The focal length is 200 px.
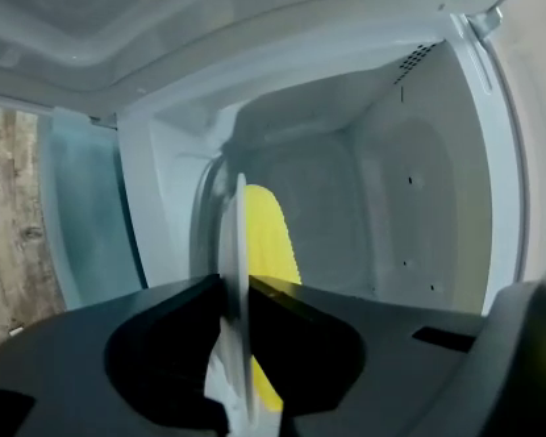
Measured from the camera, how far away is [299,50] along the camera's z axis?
7.7 cm

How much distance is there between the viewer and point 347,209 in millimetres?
323

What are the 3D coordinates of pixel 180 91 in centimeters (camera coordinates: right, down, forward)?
(-4.7, -6.7, 8.3)

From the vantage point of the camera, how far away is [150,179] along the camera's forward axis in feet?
0.31

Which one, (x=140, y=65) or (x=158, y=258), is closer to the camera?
(x=140, y=65)

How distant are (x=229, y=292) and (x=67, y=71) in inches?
5.24

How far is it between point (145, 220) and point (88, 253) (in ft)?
0.14

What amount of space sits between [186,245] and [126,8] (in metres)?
0.12

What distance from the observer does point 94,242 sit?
3.60 inches

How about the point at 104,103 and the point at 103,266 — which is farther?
the point at 103,266

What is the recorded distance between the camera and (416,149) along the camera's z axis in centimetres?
17.6

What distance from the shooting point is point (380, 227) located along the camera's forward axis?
11.06 inches

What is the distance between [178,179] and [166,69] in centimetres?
6.4

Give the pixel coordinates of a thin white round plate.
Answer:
(233, 225)

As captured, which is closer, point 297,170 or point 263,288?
point 263,288

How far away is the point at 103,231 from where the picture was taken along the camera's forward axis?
0.10m

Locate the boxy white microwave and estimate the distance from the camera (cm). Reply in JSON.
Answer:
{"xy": [391, 177], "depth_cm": 22.8}

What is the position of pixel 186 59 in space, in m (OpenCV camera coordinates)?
(-0.037, -0.071, 0.065)

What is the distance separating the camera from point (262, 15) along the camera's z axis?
5.3 cm
